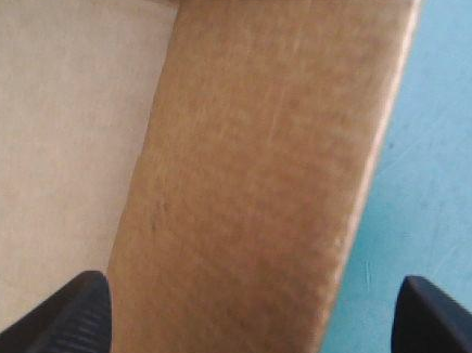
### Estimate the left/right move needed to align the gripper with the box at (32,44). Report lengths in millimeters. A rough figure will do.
92 mm left

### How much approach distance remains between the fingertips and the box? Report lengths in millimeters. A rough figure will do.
~128 mm

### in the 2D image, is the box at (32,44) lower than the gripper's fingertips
no

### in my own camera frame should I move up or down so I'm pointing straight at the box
up

